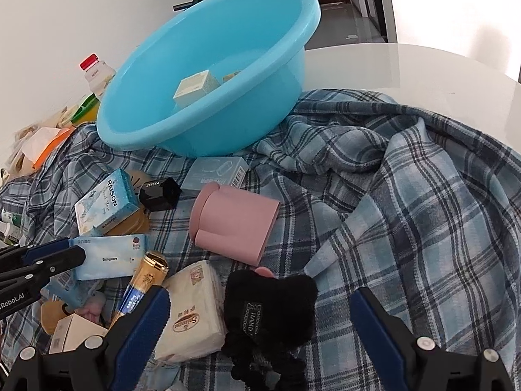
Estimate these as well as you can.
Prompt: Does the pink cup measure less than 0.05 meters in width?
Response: no

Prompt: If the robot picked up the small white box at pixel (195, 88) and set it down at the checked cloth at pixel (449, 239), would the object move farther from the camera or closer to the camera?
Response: closer

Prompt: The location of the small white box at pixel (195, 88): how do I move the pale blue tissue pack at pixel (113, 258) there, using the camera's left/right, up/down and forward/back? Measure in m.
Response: 0.055 meters right, 0.214 meters up, 0.092 meters forward

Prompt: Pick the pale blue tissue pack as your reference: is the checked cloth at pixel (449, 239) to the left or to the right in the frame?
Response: right

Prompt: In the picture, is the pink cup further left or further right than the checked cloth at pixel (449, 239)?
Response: left

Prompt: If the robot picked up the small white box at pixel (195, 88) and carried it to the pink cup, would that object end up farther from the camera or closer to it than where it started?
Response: closer

